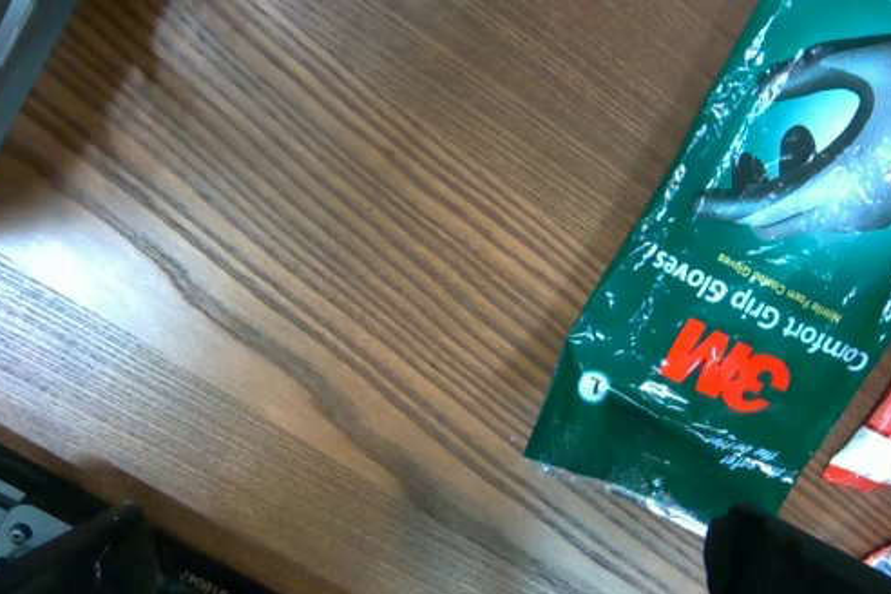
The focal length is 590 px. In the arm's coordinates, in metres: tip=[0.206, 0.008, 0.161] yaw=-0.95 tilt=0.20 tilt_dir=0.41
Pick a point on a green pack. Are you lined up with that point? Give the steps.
Green pack: pixel (846, 151)
Spot straight below the gripper: (422, 300)
Error right in the image ≈ 0.171 m
Error up in the image ≈ 0.066 m
Image right, in the arm's axes = (cos(yaw), sin(yaw)) = (cos(-0.95), sin(-0.95)) = (0.582, -0.813)
Image up, in the arm's axes = (-sin(yaw), cos(yaw)) = (0.813, 0.582)
Move = error right · image right + error up · image up = 0.171 · (0.582, -0.813) + 0.066 · (0.813, 0.582) = (0.153, -0.101) m
Target = tip + move = (0.206, 0.008) + (0.153, -0.101) = (0.359, -0.093) m
Length of the move = √(0.153² + (-0.101)²) = 0.183 m
Lined up (within 0.02 m)? 0.183 ≥ 0.02, so no
